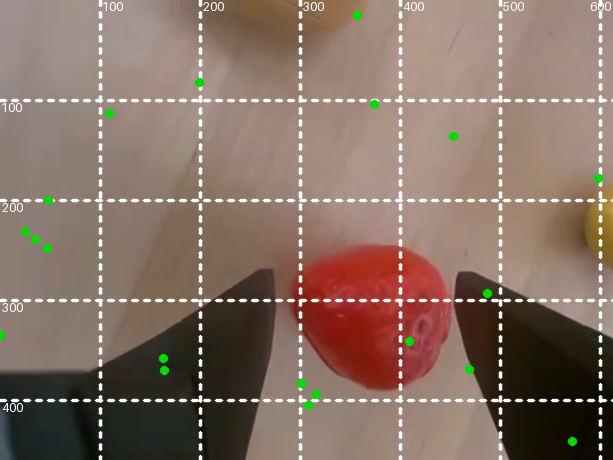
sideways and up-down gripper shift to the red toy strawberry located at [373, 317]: right 0.002 m; down 0.005 m
